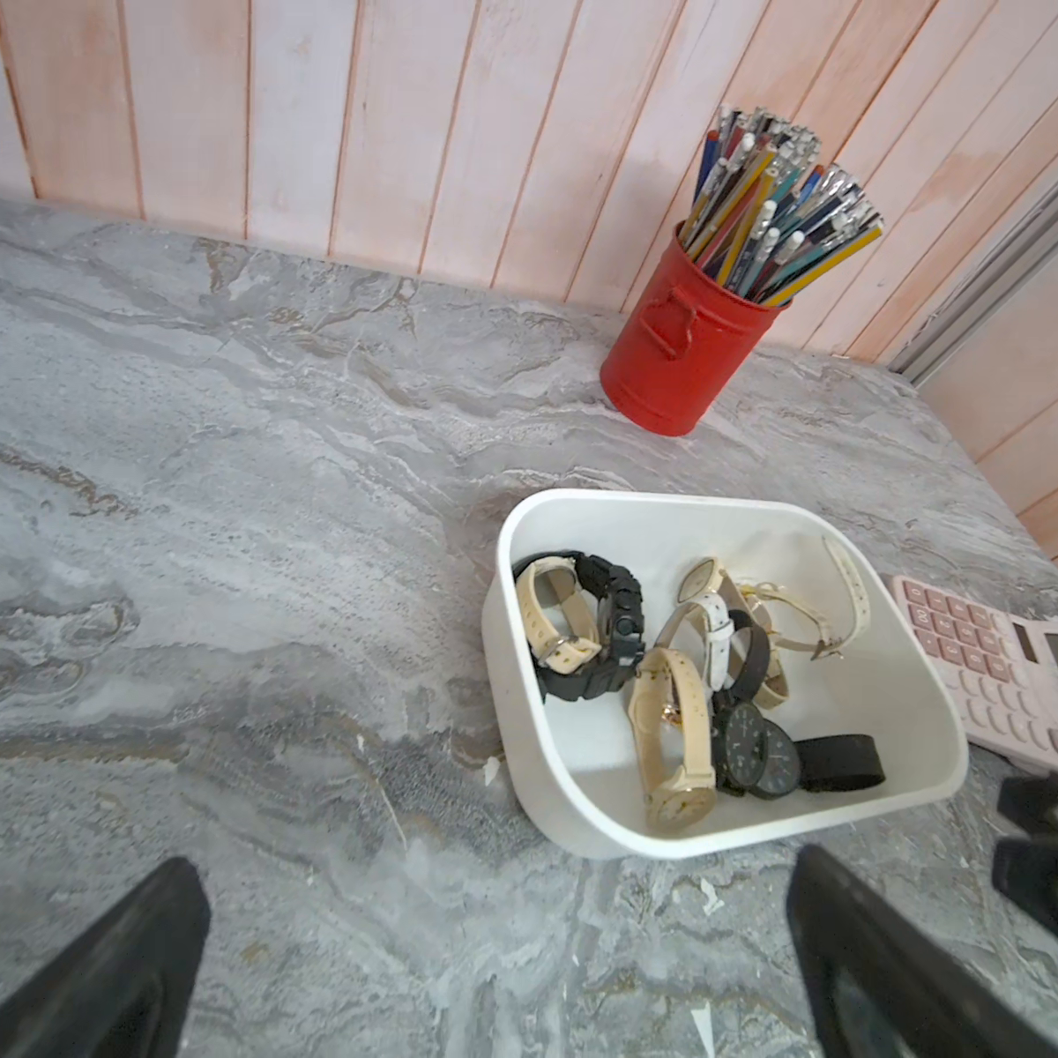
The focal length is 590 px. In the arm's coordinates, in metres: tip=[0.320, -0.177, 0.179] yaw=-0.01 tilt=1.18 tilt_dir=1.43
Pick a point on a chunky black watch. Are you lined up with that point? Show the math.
Chunky black watch: pixel (584, 663)
Where the gripper would land, going straight down: (352, 979)
Error right in the picture ≈ 0.087 m
Error up in the picture ≈ 0.118 m
Picture right, in the arm's axes = (cos(yaw), sin(yaw)) = (cos(-0.01), sin(-0.01)) = (1.000, -0.010)
Picture up, in the arm's axes = (-sin(yaw), cos(yaw)) = (0.010, 1.000)
Move = error right × picture right + error up × picture up = 0.087 × (1.000, -0.010) + 0.118 × (0.010, 1.000) = (0.088, 0.117) m
Goal = tip + move = (0.320, -0.177) + (0.088, 0.117) = (0.408, -0.060) m
Distance to move = √(0.088² + 0.117²) = 0.146 m
Lined up (within 0.02 m)? 0.146 ≥ 0.02, so no
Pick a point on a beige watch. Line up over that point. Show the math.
Beige watch: pixel (678, 795)
Where the gripper would land, going straight down: (352, 979)
Error right in the picture ≈ 0.130 m
Error up in the picture ≈ 0.065 m
Picture right, in the arm's axes = (cos(yaw), sin(yaw)) = (cos(-0.01), sin(-0.01)) = (1.000, -0.010)
Picture up, in the arm's axes = (-sin(yaw), cos(yaw)) = (0.010, 1.000)
Move = error right × picture right + error up × picture up = 0.130 × (1.000, -0.010) + 0.065 × (0.010, 1.000) = (0.131, 0.064) m
Goal = tip + move = (0.320, -0.177) + (0.131, 0.064) = (0.451, -0.113) m
Distance to move = √(0.131² + 0.064²) = 0.146 m
Lined up to begin with (within 0.02 m)? 0.146 ≥ 0.02, so no
